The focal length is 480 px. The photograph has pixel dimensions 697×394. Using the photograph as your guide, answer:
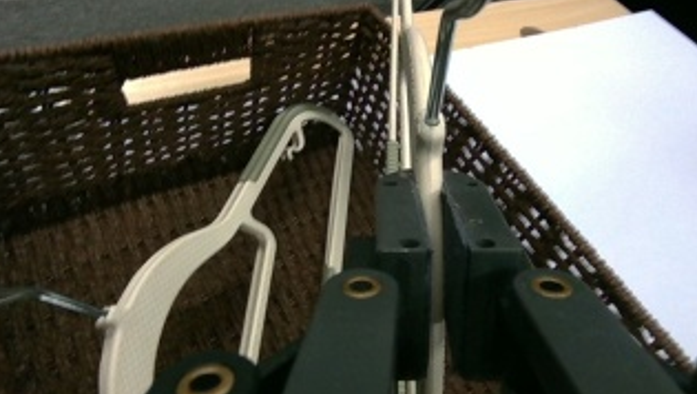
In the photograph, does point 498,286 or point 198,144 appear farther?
point 198,144

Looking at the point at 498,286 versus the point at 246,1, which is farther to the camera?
the point at 246,1

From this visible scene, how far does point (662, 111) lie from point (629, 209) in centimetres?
19.4

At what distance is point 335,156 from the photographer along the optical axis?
390 mm

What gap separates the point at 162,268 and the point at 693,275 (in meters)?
0.424

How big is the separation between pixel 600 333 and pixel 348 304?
0.110ft

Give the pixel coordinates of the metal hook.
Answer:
[465,12]

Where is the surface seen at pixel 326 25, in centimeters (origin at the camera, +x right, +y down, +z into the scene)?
(-1.5, -11.6, 32.2)

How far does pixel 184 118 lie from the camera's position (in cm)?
32.4

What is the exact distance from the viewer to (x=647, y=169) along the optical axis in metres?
0.473

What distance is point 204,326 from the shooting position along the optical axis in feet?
0.961

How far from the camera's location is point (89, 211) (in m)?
0.322

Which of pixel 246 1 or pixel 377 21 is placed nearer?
pixel 377 21

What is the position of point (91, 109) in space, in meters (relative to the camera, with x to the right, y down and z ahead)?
(-0.146, -0.050, 0.284)

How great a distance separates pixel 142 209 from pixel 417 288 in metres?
0.289

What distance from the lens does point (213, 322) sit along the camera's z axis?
295 mm

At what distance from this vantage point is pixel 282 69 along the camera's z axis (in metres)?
0.334

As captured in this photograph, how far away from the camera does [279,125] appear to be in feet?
1.098
